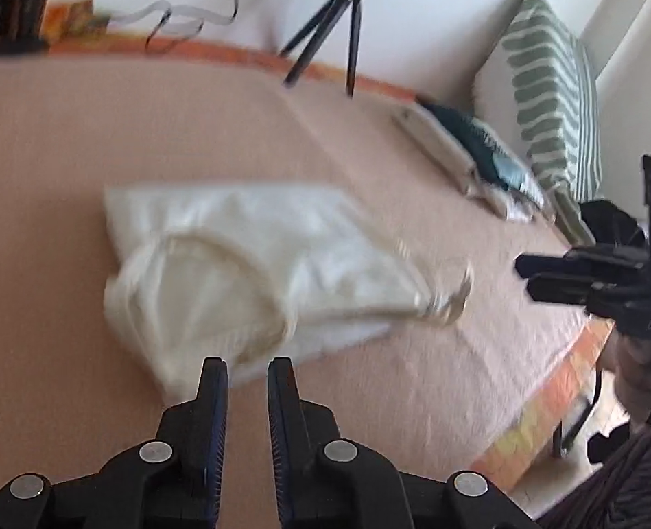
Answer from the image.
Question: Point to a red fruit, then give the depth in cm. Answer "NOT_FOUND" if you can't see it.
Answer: NOT_FOUND

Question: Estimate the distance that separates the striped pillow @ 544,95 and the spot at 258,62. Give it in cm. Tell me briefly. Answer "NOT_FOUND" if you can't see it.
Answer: Looks like 70.1 cm.

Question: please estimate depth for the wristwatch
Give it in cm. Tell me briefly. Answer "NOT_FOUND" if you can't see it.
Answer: NOT_FOUND

